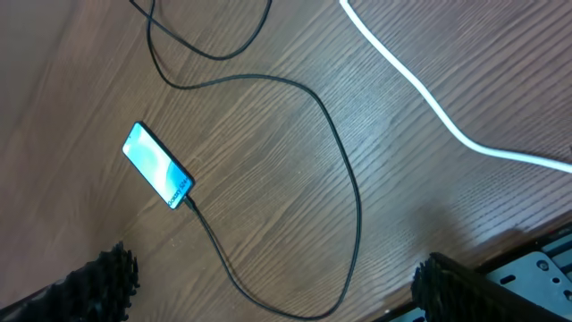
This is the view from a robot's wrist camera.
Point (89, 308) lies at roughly 72 millimeters from the camera.
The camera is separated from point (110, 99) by 541 millimeters.
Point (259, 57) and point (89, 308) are 385 millimeters apart.
